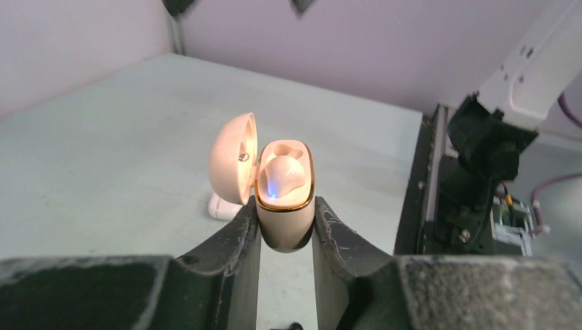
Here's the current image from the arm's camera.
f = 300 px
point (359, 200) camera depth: 17 inches
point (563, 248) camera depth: 15 inches
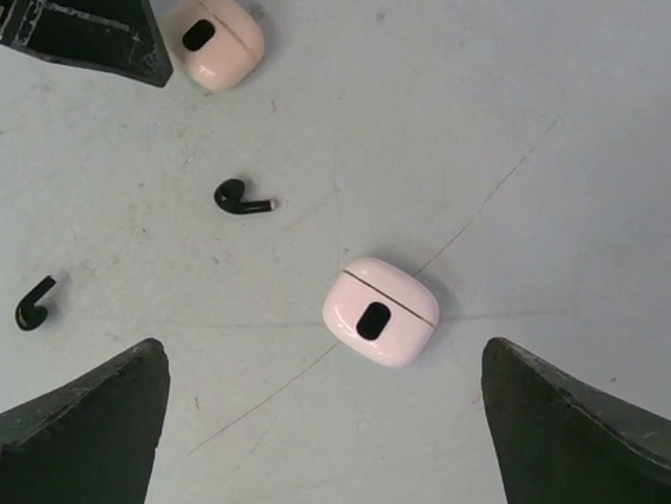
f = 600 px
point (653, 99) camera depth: 12 inches
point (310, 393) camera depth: 12 inches
